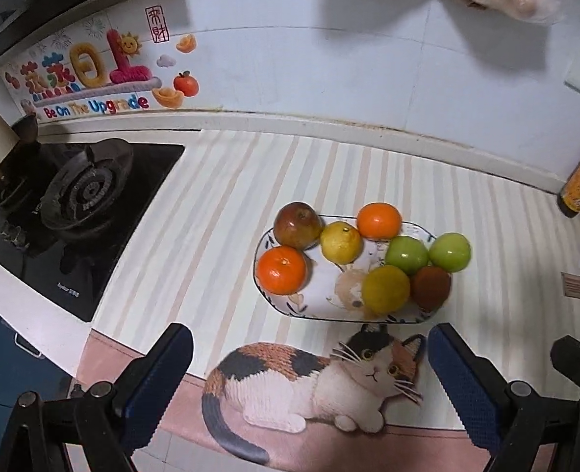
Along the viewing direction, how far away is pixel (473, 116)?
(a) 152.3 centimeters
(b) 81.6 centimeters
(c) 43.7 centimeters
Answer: c
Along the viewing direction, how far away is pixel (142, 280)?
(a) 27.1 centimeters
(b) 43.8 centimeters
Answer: b
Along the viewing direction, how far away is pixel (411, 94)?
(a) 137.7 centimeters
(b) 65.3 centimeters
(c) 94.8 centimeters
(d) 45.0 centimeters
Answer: d
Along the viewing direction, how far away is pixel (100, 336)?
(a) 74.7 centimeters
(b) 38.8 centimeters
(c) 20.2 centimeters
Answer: b
